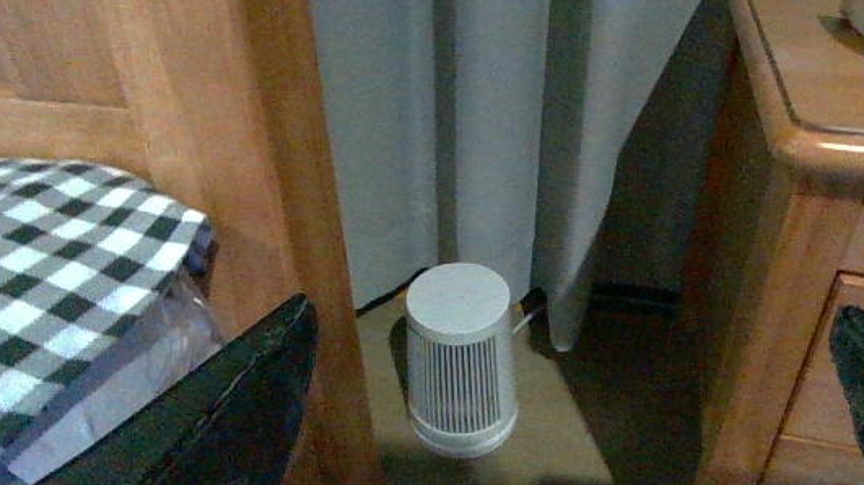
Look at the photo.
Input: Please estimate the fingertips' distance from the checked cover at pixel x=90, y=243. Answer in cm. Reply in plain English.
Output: 24.3 cm away.
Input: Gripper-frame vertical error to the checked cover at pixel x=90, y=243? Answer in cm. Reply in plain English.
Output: Move the gripper 8.1 cm down.
